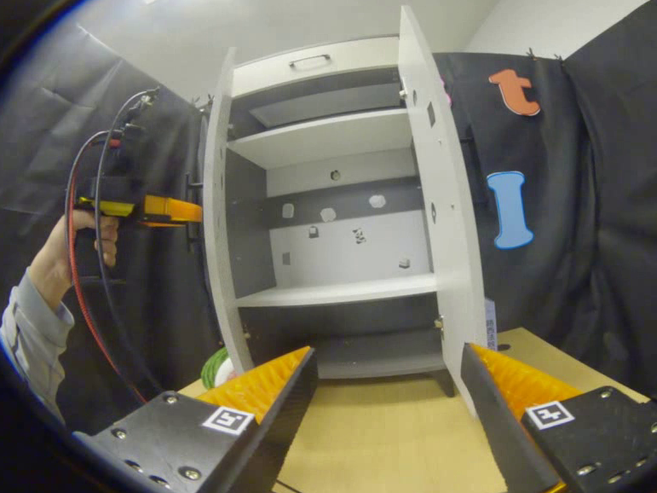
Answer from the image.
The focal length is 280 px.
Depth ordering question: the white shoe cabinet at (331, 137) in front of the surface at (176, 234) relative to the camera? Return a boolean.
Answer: True
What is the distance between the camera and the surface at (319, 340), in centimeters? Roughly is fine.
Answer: 90 cm
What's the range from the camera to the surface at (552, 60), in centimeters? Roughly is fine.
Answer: 61 cm
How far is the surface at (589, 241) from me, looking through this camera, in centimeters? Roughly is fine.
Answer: 65 cm
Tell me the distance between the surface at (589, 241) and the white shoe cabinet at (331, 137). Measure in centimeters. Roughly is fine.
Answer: 99 cm
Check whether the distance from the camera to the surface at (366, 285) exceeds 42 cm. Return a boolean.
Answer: True
